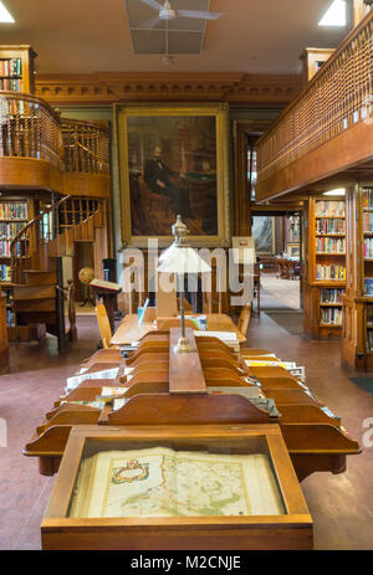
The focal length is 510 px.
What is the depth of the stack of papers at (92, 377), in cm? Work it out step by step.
Endpoints: (66, 384), (117, 371)
True span ≈ 29.3 cm
Span in the image = √((117 − 66)² + (384 − 371)²) = 53 px
Depth = focal length × true span ÷ span in the image = 510 × 29.3 ÷ 53 = 281.9 cm
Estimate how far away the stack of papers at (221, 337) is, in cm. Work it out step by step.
Endpoints: (194, 331), (239, 348)
True span ≈ 39.6 cm
Span in the image = √((239 − 194)² + (348 − 331)²) = 48 px
Depth = focal length × true span ÷ span in the image = 510 × 39.6 ÷ 48 = 420.8 cm
